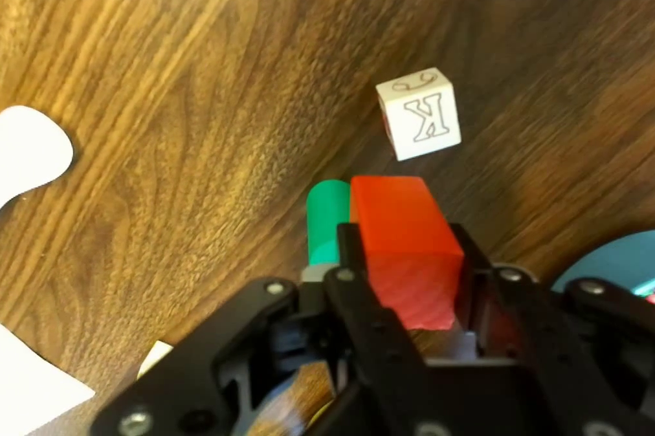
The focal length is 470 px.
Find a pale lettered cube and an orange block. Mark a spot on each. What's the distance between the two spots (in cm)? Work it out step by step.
Pale lettered cube: at (421, 116), depth ≈ 21.2 cm
Orange block: at (410, 222), depth ≈ 15.4 cm
Offset in the image plane ≈ 4.8 cm
Depth offset = 21.2 - 15.4 = 5.8 cm
Straight-line distance = √(offset in the image plane² + depth offset²) = √(4.8² + 5.8²) = 7.5 cm
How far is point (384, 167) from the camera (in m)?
0.257
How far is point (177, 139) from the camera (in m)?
0.246
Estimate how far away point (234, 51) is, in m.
0.225
